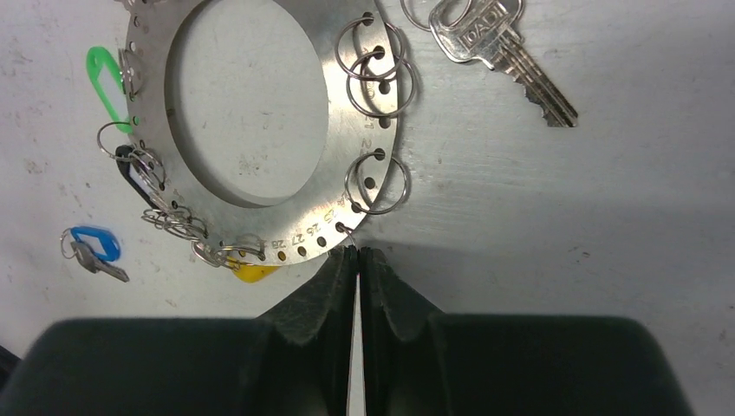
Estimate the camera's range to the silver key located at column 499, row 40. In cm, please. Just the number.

11

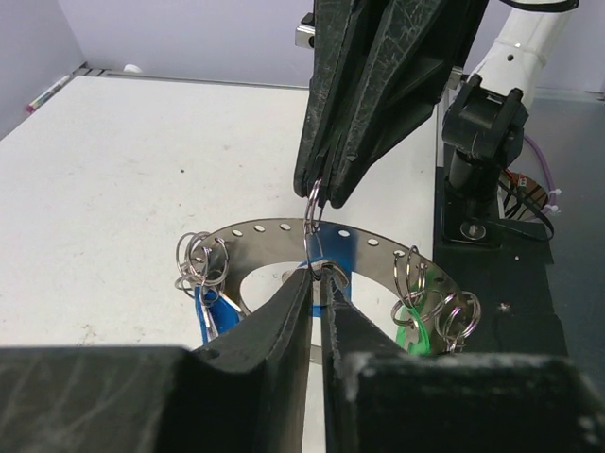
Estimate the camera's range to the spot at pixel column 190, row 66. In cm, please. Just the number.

85

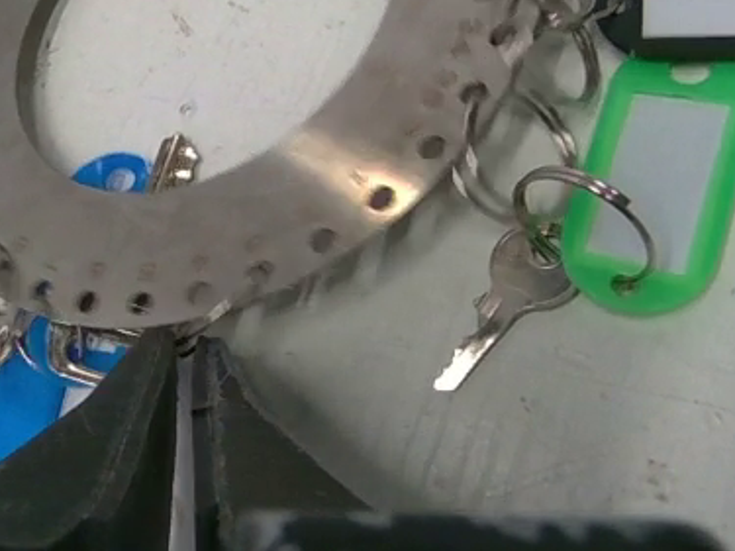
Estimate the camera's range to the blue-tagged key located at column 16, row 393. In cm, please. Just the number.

16

